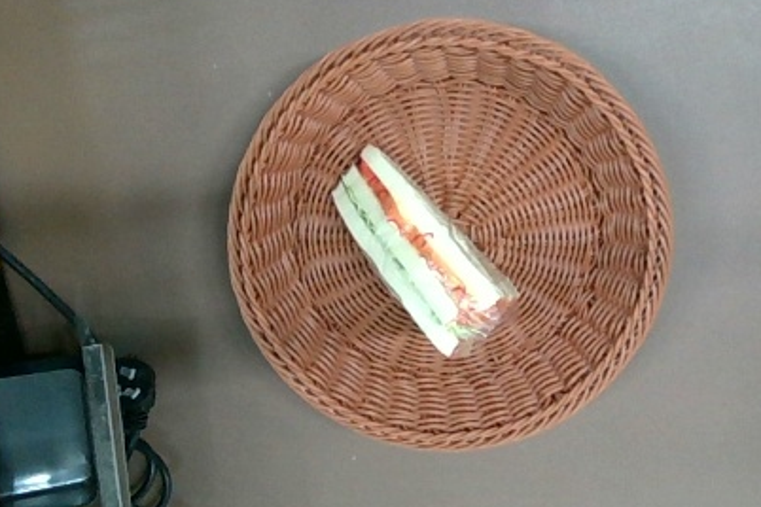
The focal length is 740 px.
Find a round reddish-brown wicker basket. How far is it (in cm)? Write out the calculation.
Position in the image: (585, 332)
Opposite edges: (228, 234), (672, 234)
Size in the image = 672 − 228 = 444 px
Real size ≈ 29.3 cm
Depth = focal length × real size ÷ size in the image = 740 × 29.3 ÷ 444 = 48.8 cm
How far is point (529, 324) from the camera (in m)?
0.544
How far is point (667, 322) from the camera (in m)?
0.555
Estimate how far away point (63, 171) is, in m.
0.533
